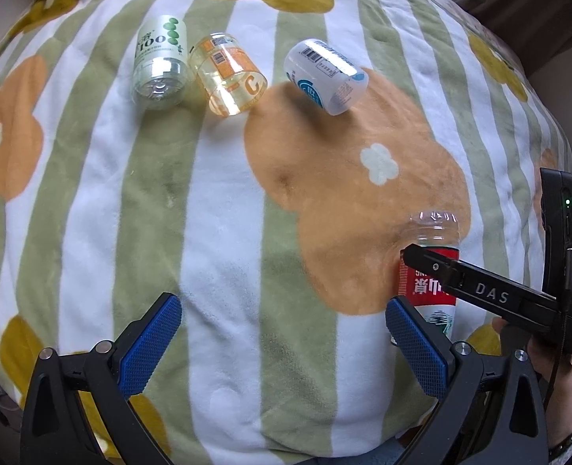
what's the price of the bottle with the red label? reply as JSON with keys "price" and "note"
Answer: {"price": null, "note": "can't tell the price from the photo"}
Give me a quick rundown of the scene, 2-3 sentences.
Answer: A black gripper with blue textured pads is over a bed-like surface covered in green and white striped fabric with big orange and yellow flowers. Three small containers lie near the top, and a clear-topped bottle with a red label is on the right near one finger. Part of a hand and a black arm marked "RobCo" or similar show at the right edge.
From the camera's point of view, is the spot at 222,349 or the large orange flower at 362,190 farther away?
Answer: large orange flower at 362,190
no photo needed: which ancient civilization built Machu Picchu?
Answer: The Inca
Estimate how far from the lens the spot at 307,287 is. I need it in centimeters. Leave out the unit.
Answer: 18.7
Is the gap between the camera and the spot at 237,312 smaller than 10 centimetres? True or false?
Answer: False.
